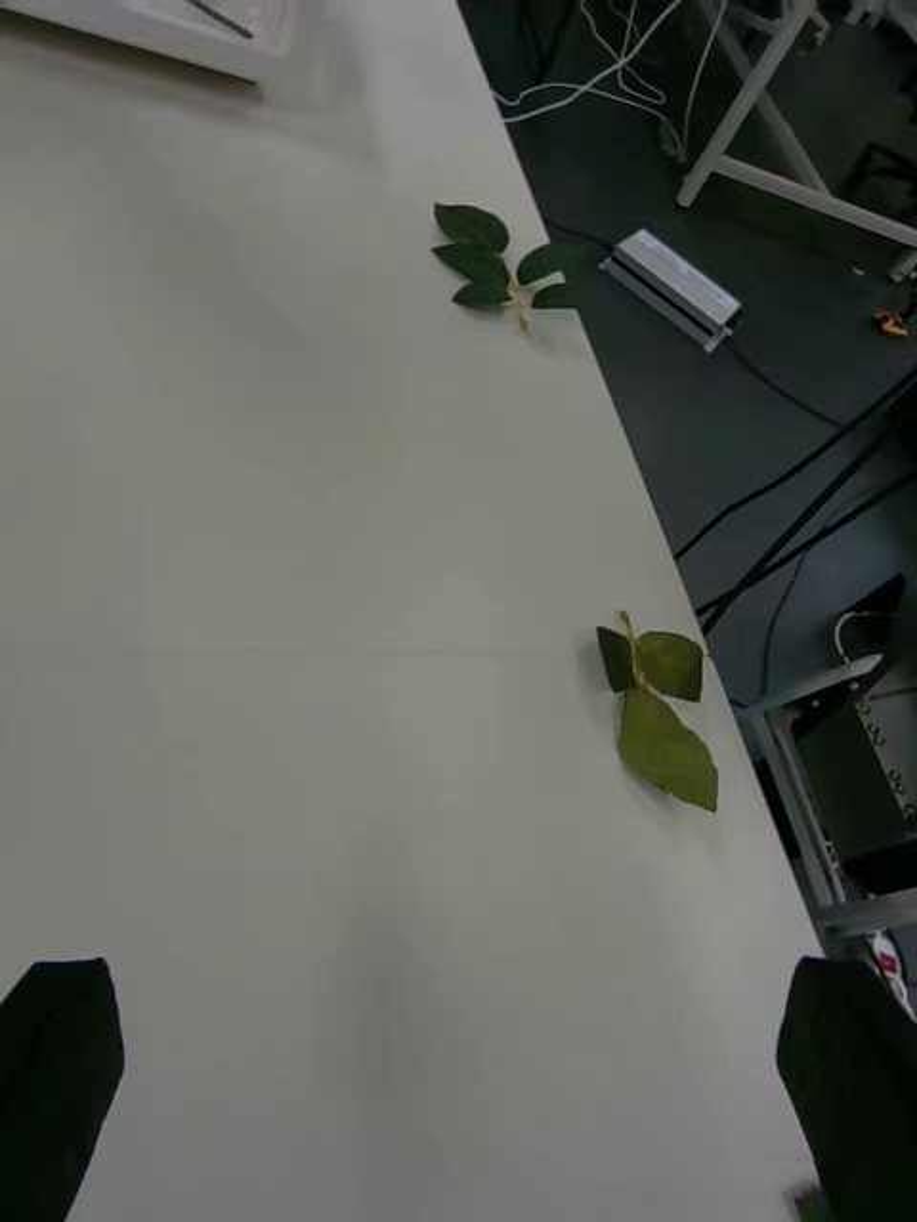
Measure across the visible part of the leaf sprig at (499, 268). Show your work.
Real span ≈ 10.2 cm
Endpoints: (439, 246), (570, 294)
Apparent span = sqrt((570 - 439)^2 + (294 - 246)^2) = 140 px
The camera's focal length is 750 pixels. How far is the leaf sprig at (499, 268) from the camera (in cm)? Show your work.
Depth = focal length * real span / apparent span = 750 * 10.2 / 140 = 54.6 cm
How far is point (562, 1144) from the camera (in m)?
0.270
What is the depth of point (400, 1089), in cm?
26.1
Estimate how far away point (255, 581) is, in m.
0.347
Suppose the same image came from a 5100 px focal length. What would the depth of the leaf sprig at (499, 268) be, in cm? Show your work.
Depth = focal length * real span / apparent span = 5100 * 10.2 / 140 = 371.6 cm
